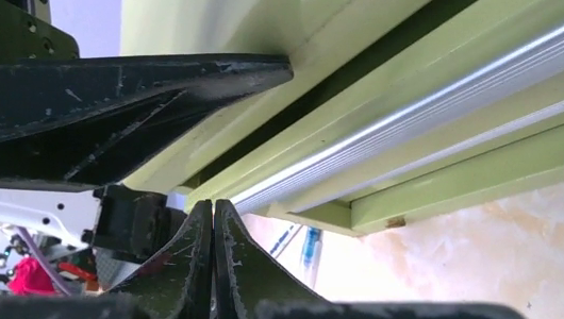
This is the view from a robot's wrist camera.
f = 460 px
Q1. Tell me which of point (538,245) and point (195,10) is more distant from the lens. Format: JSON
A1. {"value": "point (538,245)"}

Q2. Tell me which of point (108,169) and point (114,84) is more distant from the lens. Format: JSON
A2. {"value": "point (108,169)"}

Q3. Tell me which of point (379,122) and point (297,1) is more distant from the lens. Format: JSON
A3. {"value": "point (379,122)"}

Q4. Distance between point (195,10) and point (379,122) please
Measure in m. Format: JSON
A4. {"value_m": 0.088}

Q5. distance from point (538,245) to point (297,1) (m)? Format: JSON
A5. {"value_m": 0.183}

